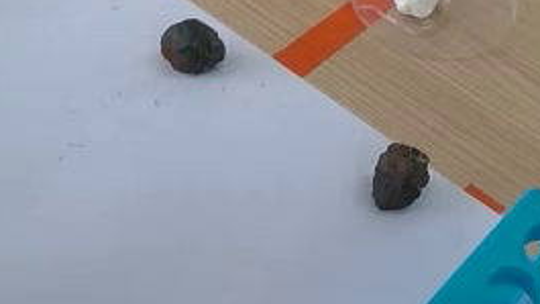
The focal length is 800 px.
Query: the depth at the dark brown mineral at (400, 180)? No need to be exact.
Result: Approximately 0.33 m.
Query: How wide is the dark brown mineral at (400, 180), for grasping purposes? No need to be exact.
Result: Close to 0.02 m.
